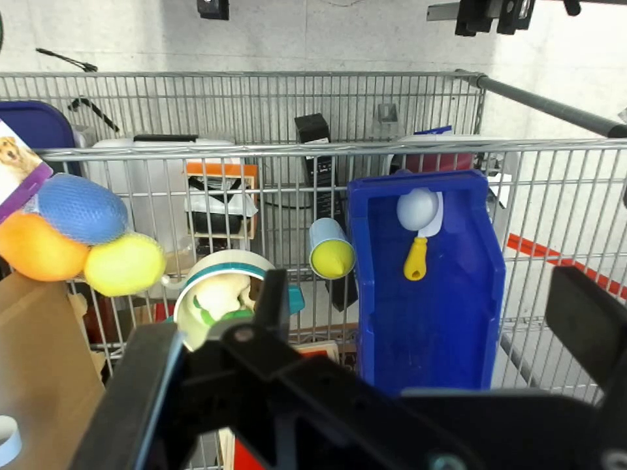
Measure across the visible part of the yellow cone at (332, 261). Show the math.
Real span ≈ 4.0 cm
Opposite edges: (332, 239), (332, 279)
Apparent span = 279 - 239 = 40 px
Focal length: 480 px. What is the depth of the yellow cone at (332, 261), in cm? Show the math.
Depth = focal length · real span / apparent span = 480 · 4.0 / 40 = 48.0 cm
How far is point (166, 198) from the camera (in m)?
0.920
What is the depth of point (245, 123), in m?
1.147
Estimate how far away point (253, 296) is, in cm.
56.4
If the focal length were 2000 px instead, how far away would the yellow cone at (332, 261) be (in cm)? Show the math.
Depth = focal length · real span / apparent span = 2000 · 4.0 / 40 = 200.0 cm
